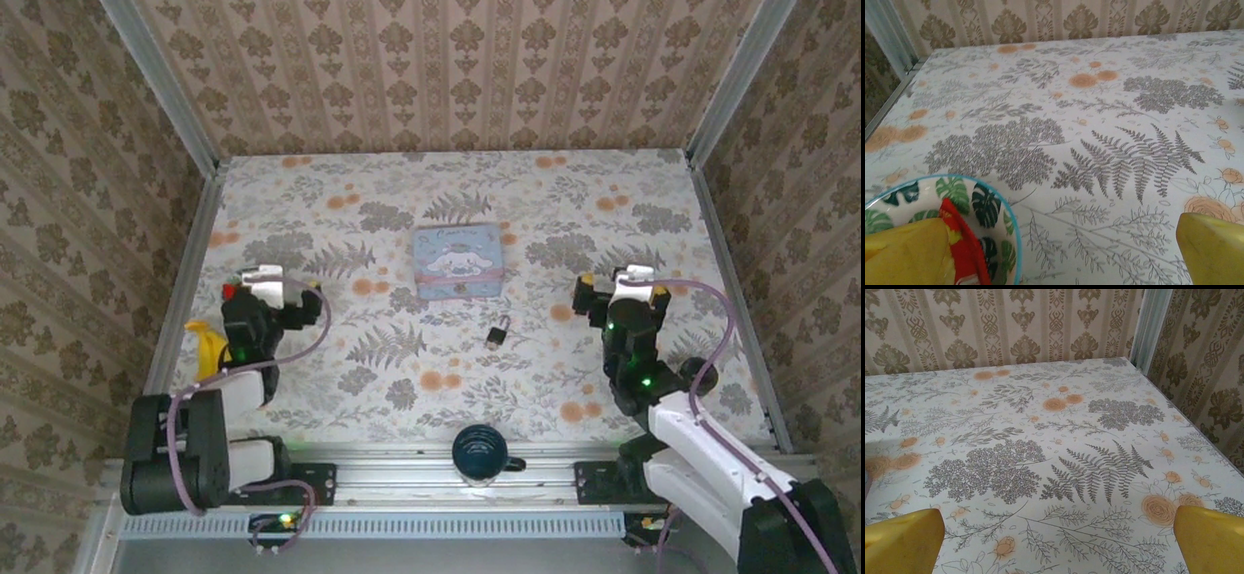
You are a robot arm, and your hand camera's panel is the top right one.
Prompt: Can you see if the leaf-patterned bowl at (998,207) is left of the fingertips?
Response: Yes

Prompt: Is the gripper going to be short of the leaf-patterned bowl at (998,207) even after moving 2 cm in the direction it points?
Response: Yes

